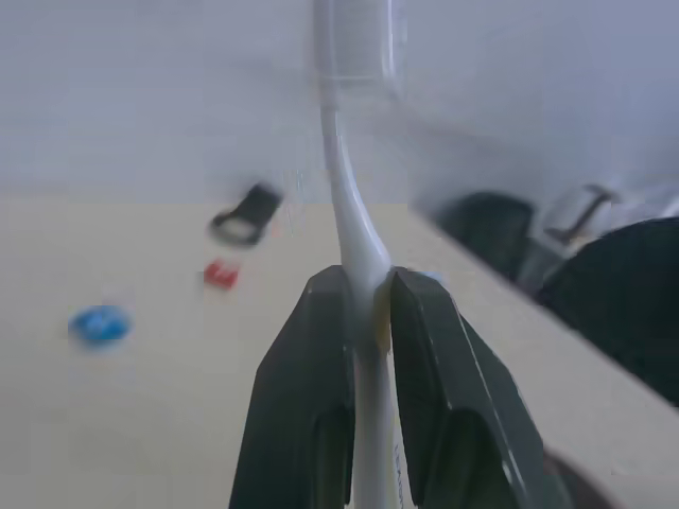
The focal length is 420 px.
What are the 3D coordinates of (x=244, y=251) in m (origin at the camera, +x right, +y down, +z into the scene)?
(-0.106, -0.005, 0.469)

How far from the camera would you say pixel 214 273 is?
0.41 m

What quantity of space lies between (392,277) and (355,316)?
1.2cm

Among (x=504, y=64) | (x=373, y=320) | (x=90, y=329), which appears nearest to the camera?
(x=373, y=320)

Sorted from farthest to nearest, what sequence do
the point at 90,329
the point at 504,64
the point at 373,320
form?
1. the point at 504,64
2. the point at 90,329
3. the point at 373,320

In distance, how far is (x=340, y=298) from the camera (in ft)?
0.25

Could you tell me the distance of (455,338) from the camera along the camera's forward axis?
0.07 m

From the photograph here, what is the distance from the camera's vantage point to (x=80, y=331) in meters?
0.29

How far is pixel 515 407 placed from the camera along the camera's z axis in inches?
2.38

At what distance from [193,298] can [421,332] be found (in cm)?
33.3

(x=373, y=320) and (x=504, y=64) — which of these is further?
(x=504, y=64)

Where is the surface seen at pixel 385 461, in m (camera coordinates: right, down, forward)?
(0.011, 0.047, 0.095)

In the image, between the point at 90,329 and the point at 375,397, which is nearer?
the point at 375,397

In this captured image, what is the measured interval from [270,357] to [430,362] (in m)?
0.03

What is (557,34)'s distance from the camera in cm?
77.6

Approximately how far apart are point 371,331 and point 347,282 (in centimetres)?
1.2

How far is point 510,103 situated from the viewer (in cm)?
82.1

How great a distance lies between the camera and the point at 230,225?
1.657ft

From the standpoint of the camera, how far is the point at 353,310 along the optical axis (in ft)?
0.29

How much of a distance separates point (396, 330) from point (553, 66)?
3.007ft

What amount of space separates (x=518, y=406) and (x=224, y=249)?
42.3 centimetres

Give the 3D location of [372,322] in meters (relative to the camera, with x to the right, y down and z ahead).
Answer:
(0.007, 0.015, 0.092)
